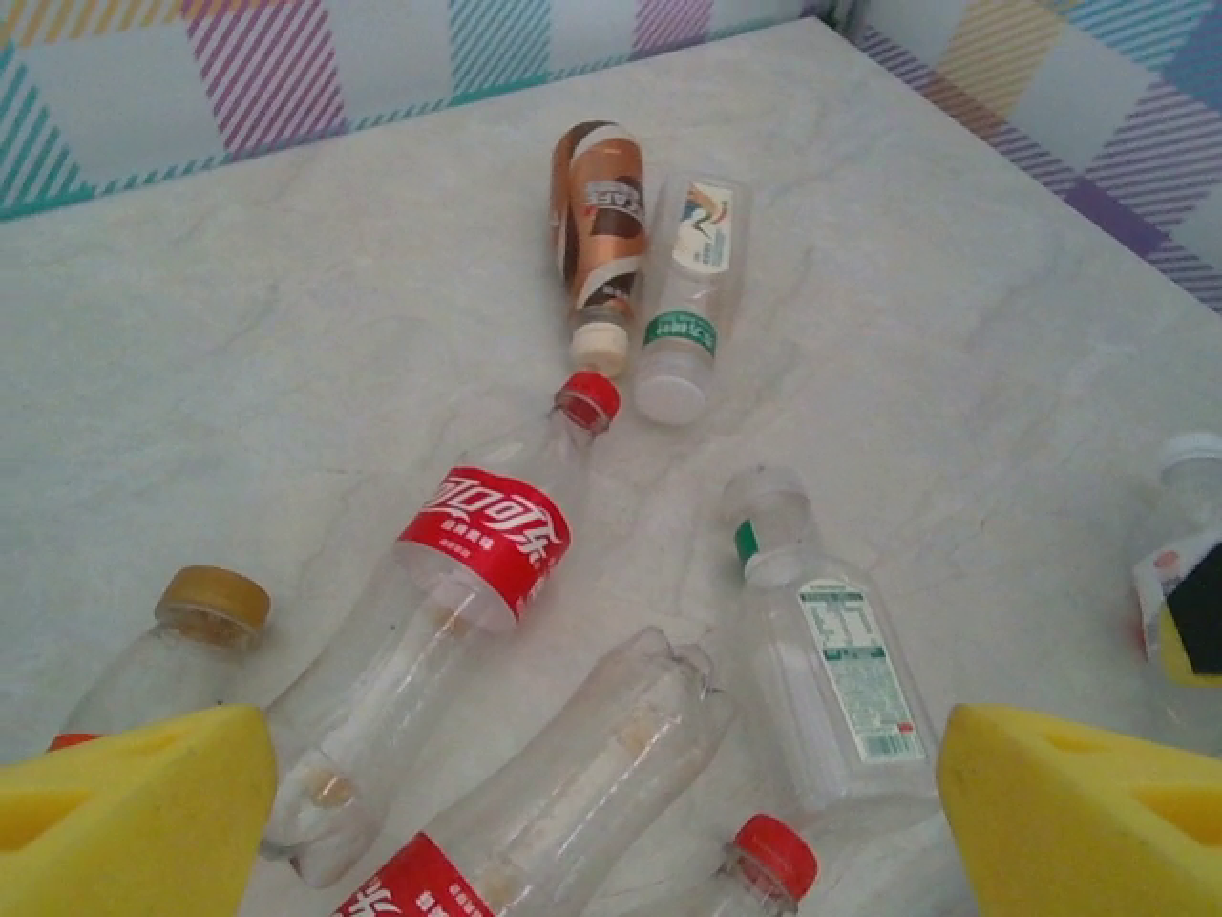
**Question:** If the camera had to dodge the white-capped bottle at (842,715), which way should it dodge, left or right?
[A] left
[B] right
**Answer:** [A] left

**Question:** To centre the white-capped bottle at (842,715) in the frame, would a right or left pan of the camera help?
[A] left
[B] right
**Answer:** [B] right

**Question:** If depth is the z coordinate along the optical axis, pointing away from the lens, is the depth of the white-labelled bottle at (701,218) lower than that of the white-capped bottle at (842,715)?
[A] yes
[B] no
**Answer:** [B] no

